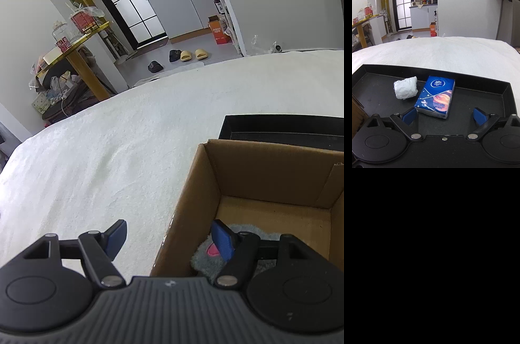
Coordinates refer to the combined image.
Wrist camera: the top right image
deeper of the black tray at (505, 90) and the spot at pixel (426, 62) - The spot at pixel (426, 62).
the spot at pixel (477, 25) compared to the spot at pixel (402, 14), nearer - The spot at pixel (477, 25).
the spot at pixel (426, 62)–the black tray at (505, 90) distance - 22.5 cm.
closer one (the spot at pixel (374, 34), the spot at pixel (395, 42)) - The spot at pixel (395, 42).
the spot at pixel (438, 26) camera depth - 117.2 cm.
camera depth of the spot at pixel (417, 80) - 20.6 cm.
